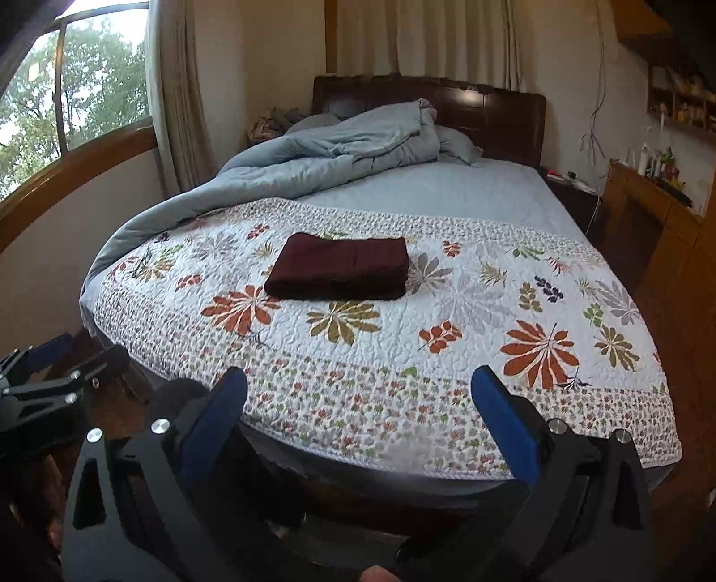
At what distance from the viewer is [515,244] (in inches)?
24.40

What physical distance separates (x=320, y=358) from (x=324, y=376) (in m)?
0.031

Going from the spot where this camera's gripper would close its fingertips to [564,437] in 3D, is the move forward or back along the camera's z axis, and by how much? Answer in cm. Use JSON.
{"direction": "back", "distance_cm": 7.2}

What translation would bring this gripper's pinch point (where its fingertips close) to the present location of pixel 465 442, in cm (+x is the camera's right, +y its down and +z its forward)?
(13.5, 15.6, 16.9)

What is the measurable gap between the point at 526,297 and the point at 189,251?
817 mm

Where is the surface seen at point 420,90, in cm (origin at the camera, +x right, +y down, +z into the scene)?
(42.2, -143.8, 149.1)

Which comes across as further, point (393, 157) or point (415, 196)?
point (393, 157)

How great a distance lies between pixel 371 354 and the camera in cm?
40.2

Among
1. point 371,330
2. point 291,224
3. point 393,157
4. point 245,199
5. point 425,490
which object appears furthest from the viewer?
point 393,157

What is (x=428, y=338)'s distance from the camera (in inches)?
16.36

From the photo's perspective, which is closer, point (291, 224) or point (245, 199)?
point (291, 224)

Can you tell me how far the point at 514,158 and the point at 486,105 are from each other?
424mm

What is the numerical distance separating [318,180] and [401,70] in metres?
1.312

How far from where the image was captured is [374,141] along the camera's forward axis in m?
1.176

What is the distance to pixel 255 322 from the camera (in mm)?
456

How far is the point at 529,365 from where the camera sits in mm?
360

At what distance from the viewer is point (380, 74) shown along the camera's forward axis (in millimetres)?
1522

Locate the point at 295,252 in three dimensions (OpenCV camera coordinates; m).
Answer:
(-0.143, -0.092, 0.579)

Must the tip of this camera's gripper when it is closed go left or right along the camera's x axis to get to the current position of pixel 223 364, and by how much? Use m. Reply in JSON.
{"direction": "left", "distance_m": 0.228}

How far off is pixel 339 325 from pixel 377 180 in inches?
32.45

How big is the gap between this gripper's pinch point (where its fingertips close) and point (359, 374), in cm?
26.3

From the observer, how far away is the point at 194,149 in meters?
1.259

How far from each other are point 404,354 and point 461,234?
410 millimetres

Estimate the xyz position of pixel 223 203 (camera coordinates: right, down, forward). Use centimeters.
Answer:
(-50.0, -33.1, 87.0)

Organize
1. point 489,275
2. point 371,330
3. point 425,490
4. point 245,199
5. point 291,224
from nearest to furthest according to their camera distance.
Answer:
point 425,490 < point 371,330 < point 489,275 < point 291,224 < point 245,199

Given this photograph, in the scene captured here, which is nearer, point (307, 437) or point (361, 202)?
point (307, 437)

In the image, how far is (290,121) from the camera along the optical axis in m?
1.722
